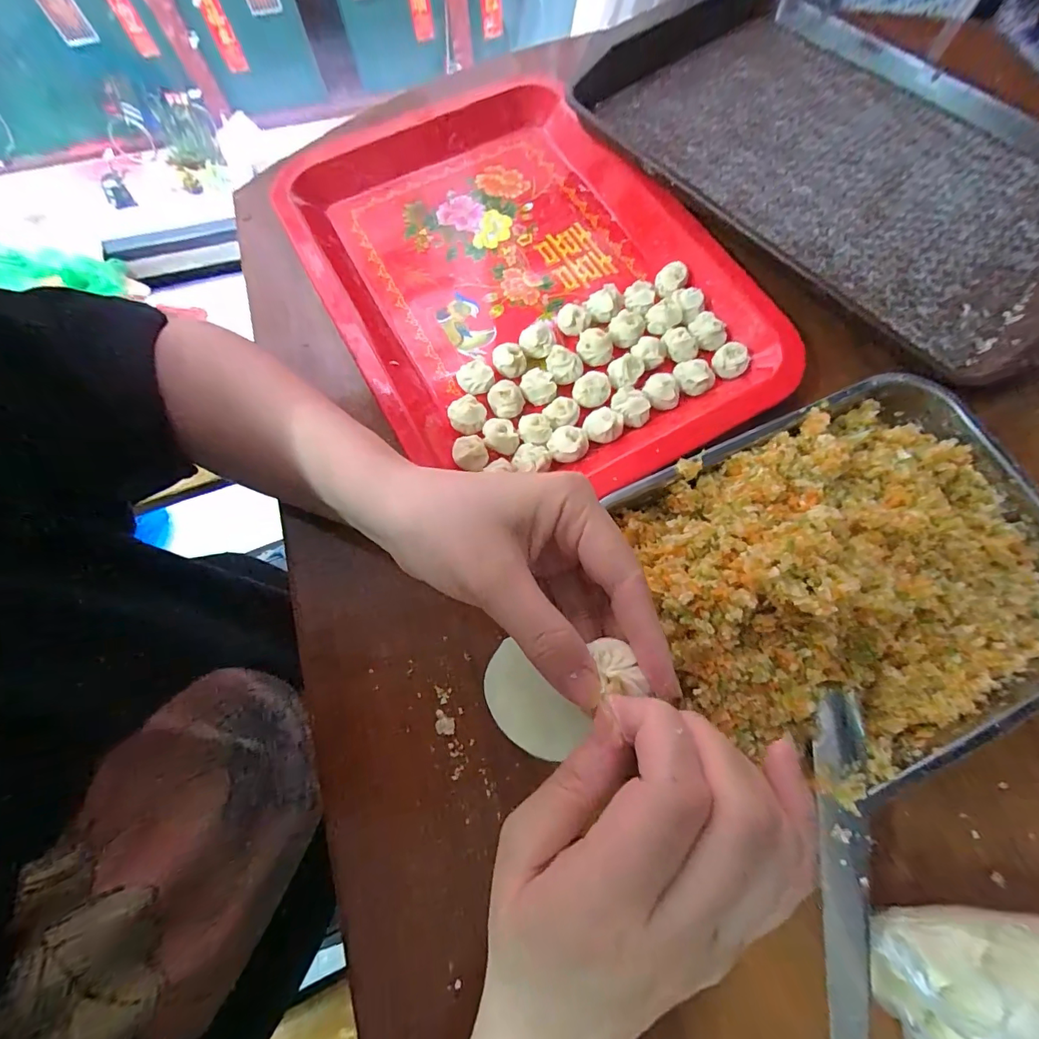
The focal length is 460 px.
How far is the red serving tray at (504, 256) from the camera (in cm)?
35.1
